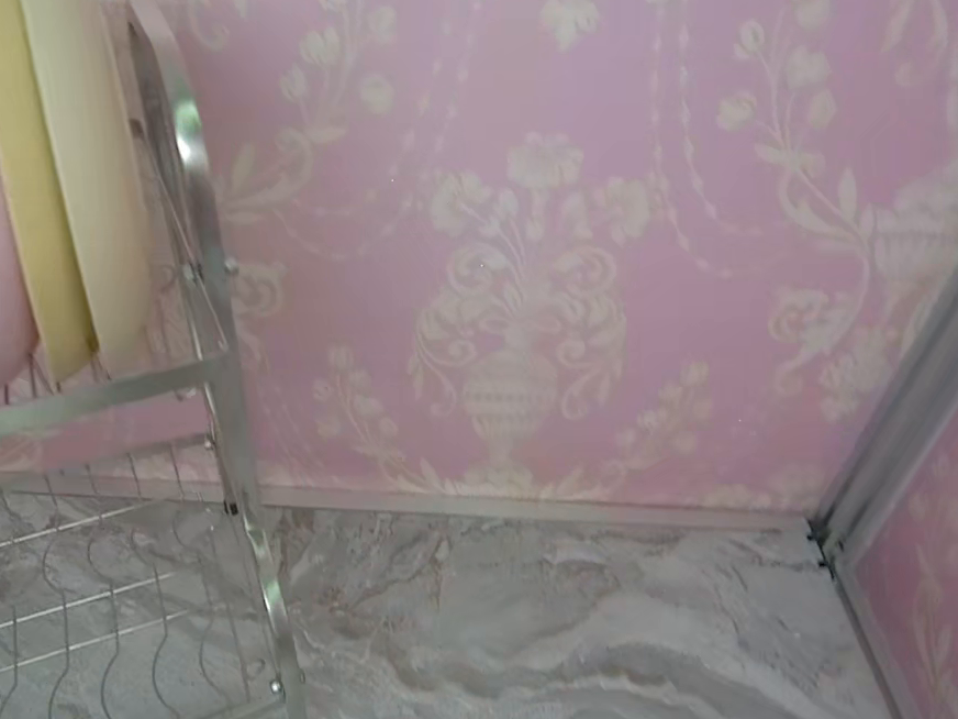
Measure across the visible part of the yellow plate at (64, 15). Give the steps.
True span: about 3.1 cm
Edges: (50, 137), (129, 121)
Apparent span = sqrt((129 - 50)^2 + (137 - 121)^2) = 81 px
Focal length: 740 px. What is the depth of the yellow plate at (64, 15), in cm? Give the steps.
Distance = focal length * true span / apparent span = 740 * 3.1 / 81 = 28.3 cm
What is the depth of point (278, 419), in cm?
67.4
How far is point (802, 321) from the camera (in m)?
0.582
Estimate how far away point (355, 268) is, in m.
0.571
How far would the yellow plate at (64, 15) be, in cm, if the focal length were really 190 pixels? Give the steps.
Distance = focal length * true span / apparent span = 190 * 3.1 / 81 = 7.3 cm
